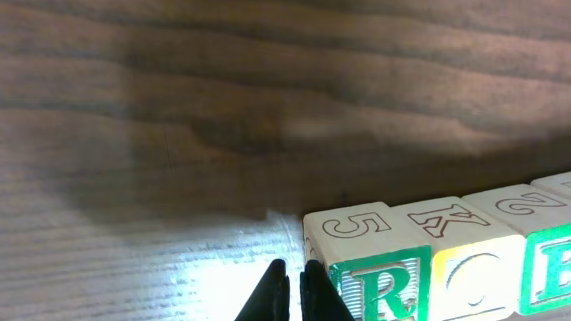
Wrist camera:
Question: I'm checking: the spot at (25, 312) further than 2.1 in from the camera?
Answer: Yep.

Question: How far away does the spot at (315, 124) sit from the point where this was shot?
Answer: ~4.2 in.

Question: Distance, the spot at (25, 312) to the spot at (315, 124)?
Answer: ~4.4 in.

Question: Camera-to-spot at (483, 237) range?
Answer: ~3.6 in.

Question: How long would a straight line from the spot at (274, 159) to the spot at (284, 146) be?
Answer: ~0.2 in.

